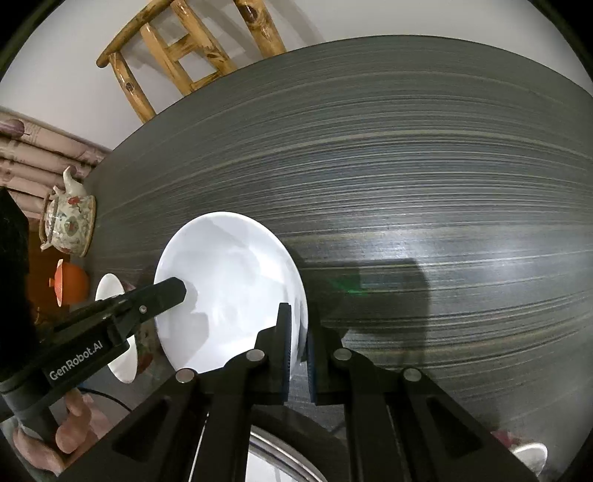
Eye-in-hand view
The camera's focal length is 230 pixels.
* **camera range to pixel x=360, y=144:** 6 in.
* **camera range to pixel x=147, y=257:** 9 in.
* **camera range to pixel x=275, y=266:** 6 in.
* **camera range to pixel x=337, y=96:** 7 in.
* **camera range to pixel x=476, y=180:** 5 in.
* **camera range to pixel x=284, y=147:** 7 in.
